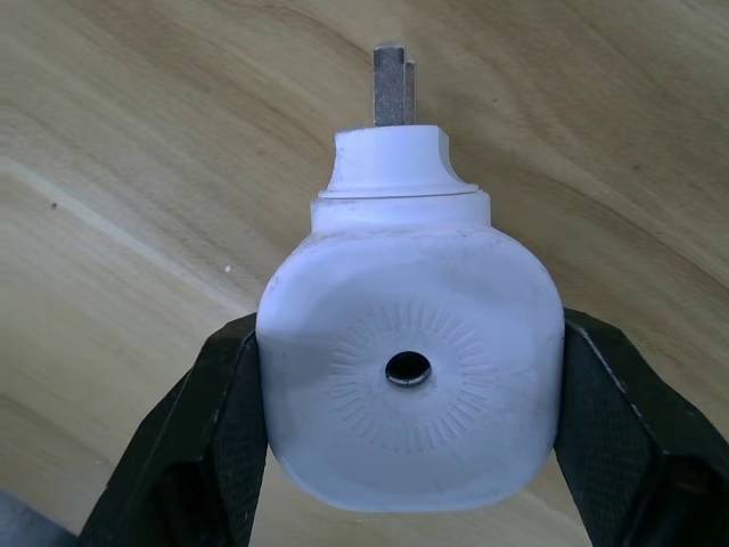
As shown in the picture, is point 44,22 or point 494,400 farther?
point 44,22

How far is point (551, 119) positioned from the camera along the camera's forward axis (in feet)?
0.370

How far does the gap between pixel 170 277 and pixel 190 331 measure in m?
0.018

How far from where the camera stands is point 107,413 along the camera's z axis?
5.80 inches

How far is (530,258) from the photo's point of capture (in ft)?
0.253

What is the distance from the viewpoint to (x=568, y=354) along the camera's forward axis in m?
0.082

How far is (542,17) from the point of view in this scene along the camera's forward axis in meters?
0.108

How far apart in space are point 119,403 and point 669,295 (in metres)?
0.172

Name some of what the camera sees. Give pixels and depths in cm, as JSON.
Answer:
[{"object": "heater", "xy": [410, 366], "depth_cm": 8.4}]

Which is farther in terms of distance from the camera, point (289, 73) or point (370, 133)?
point (289, 73)

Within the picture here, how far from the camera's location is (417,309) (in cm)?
7.7

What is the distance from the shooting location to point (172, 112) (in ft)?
0.400

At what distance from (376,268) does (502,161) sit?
6.0cm

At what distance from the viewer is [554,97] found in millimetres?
112

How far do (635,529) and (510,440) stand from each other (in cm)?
2.2

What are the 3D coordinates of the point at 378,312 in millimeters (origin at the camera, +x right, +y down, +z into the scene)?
(2, 7, 78)

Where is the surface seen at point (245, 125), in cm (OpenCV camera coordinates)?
(-3.4, -4.1, 12.1)
